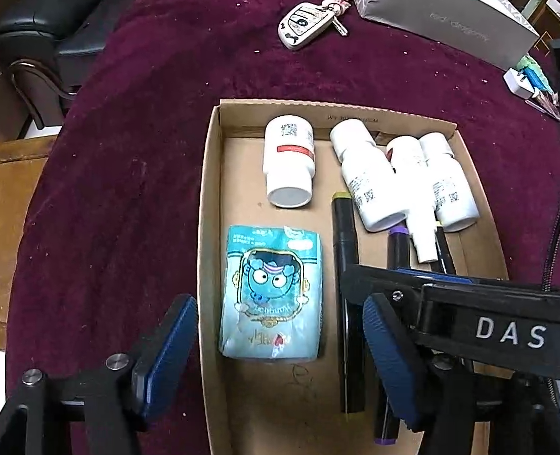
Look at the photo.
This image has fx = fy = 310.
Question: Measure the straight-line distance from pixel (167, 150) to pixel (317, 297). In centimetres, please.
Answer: 14.4 centimetres.

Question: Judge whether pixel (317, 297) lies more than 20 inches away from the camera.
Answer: No.

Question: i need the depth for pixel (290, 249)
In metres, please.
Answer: 0.180 metres.

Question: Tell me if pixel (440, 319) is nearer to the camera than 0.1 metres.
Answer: Yes.

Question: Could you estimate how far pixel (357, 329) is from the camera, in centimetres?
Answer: 17.3 centimetres.

